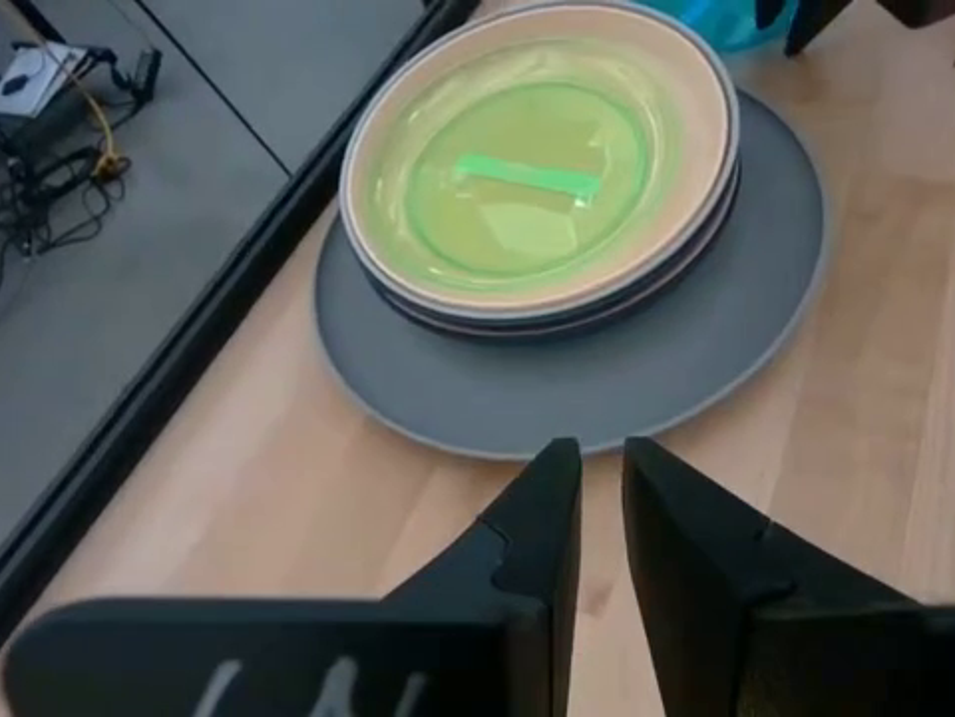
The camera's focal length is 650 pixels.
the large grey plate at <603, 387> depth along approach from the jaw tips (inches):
7
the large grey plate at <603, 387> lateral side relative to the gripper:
right
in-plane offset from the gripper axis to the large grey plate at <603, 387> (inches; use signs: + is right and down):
[1, 2]
